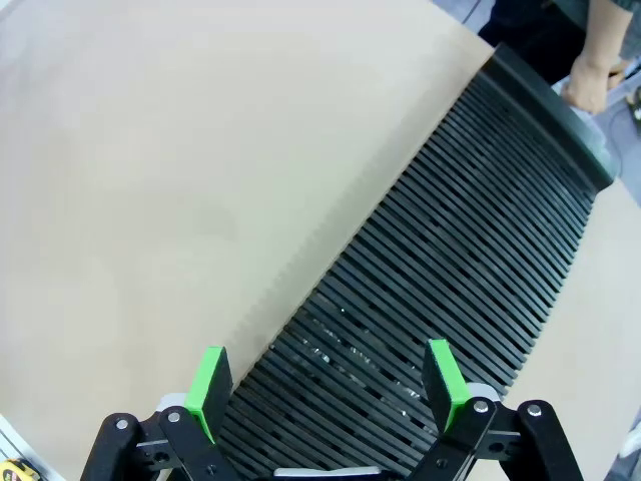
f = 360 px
The segment joining the point at [596, 326] and the rack near [451, 252] has a length of 21.0 cm.
The camera is separated from the rack near [451, 252] by 25.6 cm.
In camera coordinates, the point at [179, 235] has a depth of 25.4 cm.
The point at [413, 161] lies at a distance from the point at [614, 261] of about 27.5 cm.
